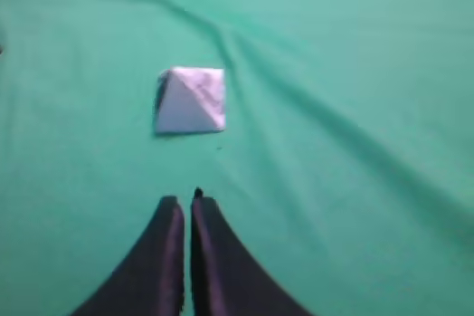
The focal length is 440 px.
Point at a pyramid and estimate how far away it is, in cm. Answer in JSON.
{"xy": [191, 93], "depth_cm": 35.4}
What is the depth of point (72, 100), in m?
0.408
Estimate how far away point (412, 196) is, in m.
0.311
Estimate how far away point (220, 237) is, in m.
0.091
